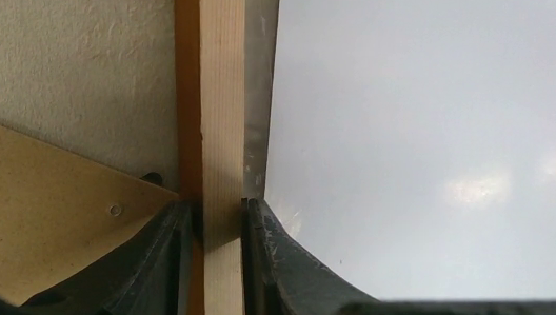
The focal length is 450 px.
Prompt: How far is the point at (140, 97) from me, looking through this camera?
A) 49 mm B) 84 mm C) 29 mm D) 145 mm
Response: D) 145 mm

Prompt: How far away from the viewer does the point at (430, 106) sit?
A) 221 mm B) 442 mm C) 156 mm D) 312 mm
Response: A) 221 mm

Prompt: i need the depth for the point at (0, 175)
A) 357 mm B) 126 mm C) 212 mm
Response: B) 126 mm

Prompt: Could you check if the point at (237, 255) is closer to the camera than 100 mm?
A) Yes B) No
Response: B) No

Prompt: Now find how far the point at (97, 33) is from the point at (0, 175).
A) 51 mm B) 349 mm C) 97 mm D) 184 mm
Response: A) 51 mm

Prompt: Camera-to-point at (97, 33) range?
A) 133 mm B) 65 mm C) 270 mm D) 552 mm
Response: A) 133 mm

